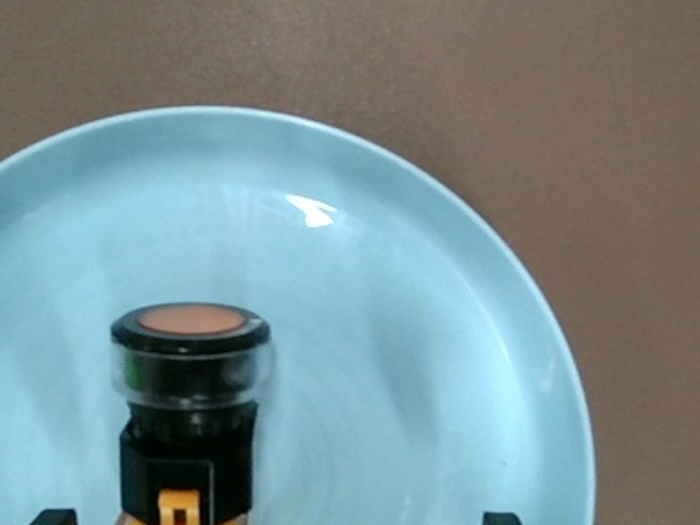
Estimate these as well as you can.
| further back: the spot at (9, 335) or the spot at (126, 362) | the spot at (9, 335) |
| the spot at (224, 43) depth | 6.9 inches |
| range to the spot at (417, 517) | 6.9 inches |
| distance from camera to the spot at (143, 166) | 6.5 inches |
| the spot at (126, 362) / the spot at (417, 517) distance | 3.4 inches |
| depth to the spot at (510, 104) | 7.1 inches |
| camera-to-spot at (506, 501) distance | 6.9 inches |
